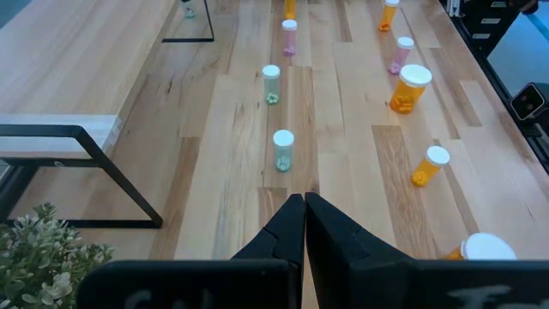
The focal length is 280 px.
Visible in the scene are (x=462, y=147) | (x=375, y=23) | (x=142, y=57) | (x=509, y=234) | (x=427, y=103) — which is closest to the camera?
(x=142, y=57)

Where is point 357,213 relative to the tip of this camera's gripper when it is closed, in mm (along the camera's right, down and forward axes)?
(92, 53, 246)

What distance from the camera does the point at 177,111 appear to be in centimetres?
46.0

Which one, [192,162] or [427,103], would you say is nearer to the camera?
[192,162]

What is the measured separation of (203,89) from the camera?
490 millimetres

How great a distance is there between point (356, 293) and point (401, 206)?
0.342 meters

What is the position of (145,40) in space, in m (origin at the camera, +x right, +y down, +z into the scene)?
(-0.155, -0.136, 0.324)

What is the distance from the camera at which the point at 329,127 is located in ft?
1.441

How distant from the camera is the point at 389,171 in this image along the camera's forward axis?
392 mm

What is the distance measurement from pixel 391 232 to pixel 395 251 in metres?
0.309

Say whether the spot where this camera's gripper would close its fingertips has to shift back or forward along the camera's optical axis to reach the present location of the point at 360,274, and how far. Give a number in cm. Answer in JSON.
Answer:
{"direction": "back", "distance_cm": 5.8}

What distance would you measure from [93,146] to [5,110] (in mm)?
127

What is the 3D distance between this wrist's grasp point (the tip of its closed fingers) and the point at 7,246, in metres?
0.178

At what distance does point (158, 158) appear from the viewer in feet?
1.332

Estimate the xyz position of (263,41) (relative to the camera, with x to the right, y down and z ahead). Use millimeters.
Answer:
(-28, -238, 572)

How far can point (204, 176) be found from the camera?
0.389 meters

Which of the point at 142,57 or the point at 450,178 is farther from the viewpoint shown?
the point at 450,178

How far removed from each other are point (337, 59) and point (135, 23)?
1.157 ft

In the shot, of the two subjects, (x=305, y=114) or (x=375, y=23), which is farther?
(x=375, y=23)

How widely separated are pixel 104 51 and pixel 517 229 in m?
0.537

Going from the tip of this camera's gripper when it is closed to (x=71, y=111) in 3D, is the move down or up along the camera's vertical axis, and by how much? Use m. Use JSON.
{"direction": "up", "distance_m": 0.062}

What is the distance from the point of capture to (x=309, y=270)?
315 millimetres

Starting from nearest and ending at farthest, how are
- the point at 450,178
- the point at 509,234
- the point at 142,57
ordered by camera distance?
the point at 142,57 < the point at 509,234 < the point at 450,178

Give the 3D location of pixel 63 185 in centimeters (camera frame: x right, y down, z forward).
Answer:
(-29.5, 4.0, 37.9)

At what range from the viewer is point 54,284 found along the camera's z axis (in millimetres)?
162

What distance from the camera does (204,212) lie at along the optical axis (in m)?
0.358

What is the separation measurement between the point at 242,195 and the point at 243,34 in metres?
0.378
